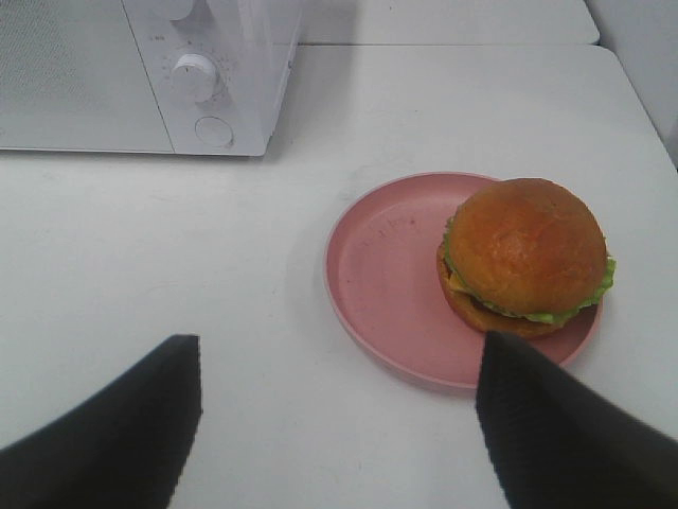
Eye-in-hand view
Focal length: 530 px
How far are the tips of the gripper jaws from the burger? Round it. Approximately 24 cm
which way to nudge the arm for the pink plate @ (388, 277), left or right Right
If the end effector travels 60 cm straight along where it's pointed, does it stop short of the pink plate? No
